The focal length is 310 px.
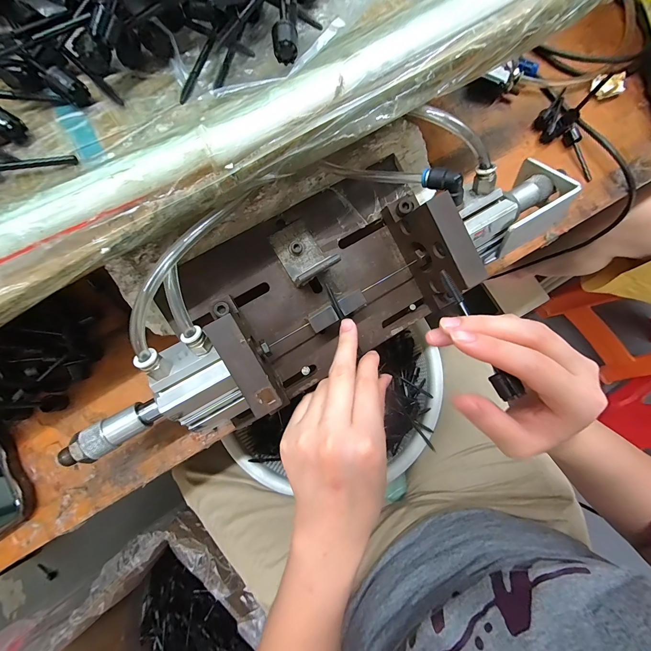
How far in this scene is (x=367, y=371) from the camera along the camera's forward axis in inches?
8.50

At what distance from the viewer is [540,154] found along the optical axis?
0.363m

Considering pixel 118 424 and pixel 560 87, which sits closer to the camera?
pixel 118 424

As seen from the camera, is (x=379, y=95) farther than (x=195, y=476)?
No

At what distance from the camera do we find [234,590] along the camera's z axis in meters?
0.491

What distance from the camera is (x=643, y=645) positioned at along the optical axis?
0.554ft

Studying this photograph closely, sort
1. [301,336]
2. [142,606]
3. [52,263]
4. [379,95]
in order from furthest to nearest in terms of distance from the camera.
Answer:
1. [142,606]
2. [301,336]
3. [379,95]
4. [52,263]

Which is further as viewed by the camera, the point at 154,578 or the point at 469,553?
the point at 154,578

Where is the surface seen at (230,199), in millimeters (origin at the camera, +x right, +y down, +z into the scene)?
(-61, -81, 197)

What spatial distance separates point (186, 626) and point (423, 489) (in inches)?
24.45

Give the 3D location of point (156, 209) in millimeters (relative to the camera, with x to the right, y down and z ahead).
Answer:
(-96, -66, 173)

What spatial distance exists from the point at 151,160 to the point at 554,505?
1.660 ft

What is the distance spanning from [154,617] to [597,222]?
3.500ft

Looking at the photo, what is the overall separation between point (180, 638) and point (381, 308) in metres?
0.826

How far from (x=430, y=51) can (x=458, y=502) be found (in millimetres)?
457

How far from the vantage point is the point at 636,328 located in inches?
42.79

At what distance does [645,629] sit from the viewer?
0.173 meters

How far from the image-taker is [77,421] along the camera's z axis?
11.15 inches

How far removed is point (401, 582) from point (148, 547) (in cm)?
41.9

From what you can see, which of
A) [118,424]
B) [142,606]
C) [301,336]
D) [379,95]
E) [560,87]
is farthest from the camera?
[142,606]

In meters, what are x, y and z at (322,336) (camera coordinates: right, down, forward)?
(-0.002, 0.010, 0.279)

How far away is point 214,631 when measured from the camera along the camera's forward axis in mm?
640

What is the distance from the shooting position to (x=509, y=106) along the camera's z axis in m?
0.368
